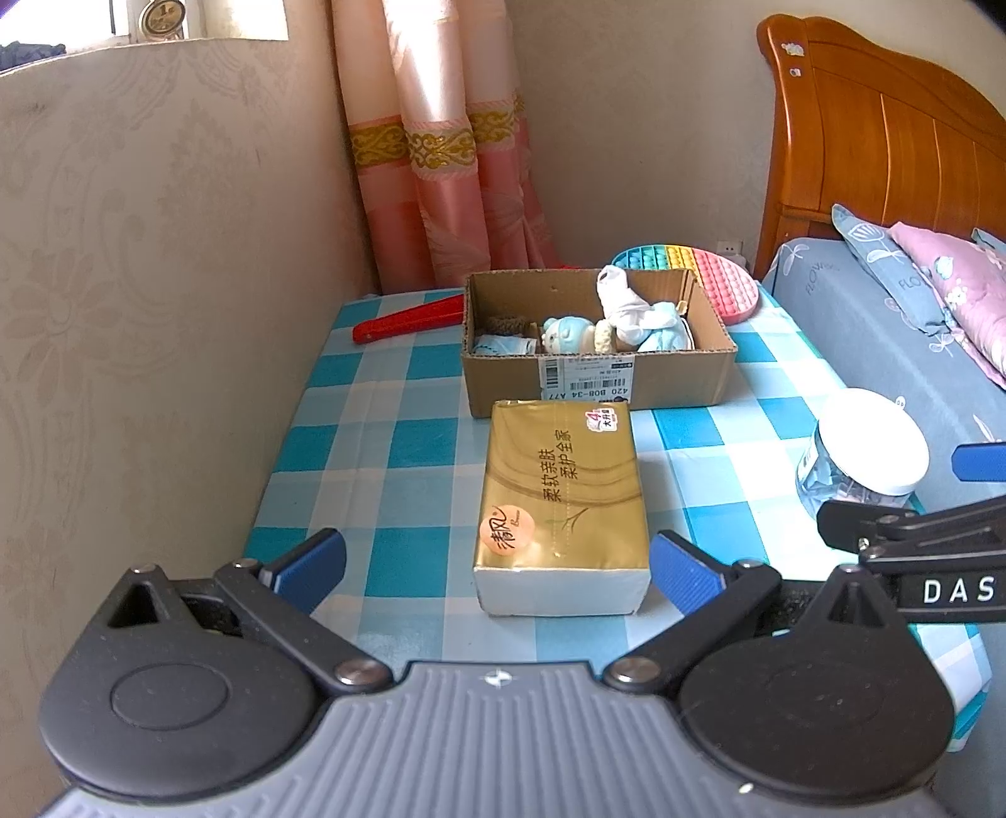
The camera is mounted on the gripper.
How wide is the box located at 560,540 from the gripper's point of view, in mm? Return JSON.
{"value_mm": 91}

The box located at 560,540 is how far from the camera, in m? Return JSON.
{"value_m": 0.237}

